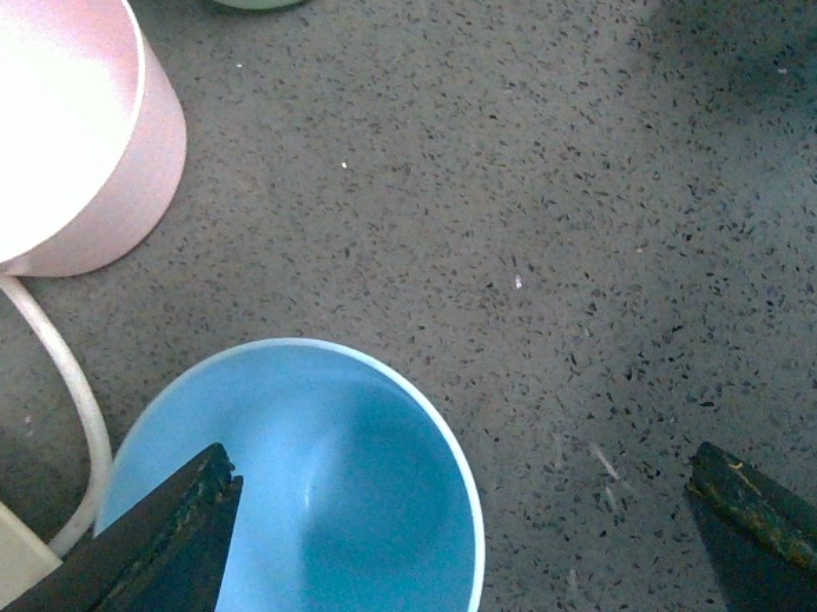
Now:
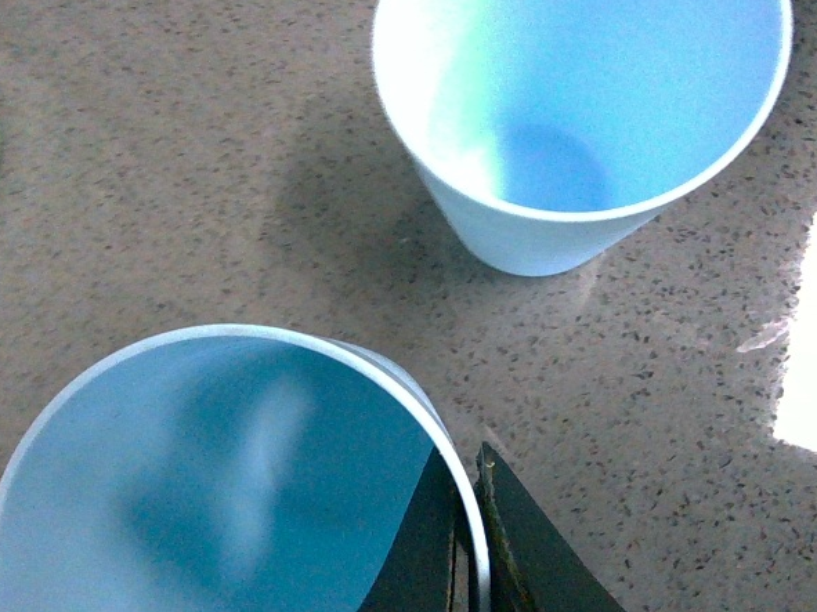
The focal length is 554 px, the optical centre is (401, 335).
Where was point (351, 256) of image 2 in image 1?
[723, 75]
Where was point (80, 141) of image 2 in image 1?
out of view
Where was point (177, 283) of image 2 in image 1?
[531, 69]
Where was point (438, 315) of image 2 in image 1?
[810, 147]
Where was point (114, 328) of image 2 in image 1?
[456, 97]
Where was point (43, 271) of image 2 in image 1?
[393, 35]
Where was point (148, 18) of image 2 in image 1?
out of view
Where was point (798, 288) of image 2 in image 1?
out of view
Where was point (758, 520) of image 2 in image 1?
out of view
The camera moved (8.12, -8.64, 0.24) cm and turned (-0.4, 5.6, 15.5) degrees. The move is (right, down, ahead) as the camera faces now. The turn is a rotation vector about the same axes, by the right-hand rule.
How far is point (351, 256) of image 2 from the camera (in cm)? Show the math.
Match in image 1: (723, 75)
Lens distortion: small
With the camera's turn undone = (723, 75) rotated by (0.4, -5.6, -15.5) degrees = (579, 15)
Shift in y = 15 − 256 = -241 px
Pixels from centre = 15 − 335 = -320 px
Depth = (focal length × move down − pixels from centre × move ahead) / shift = (554 × (-8.64) − (-320) × 0.24) / (-241) = (-4786.56 − (-76.8)) / (-241) = -4709.76 / (-241) = 19.5 cm
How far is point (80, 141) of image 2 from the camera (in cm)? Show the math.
Match in image 1: out of view, so can't triangulate
Depth ≈ 21.4 cm
